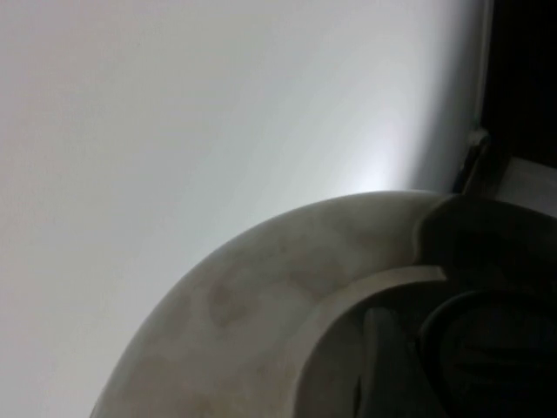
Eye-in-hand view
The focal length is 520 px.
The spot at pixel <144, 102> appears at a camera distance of 15 in.
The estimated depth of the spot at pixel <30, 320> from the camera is 16 in.
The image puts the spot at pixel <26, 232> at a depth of 14 in.
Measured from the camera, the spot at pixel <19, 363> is 16 in away.
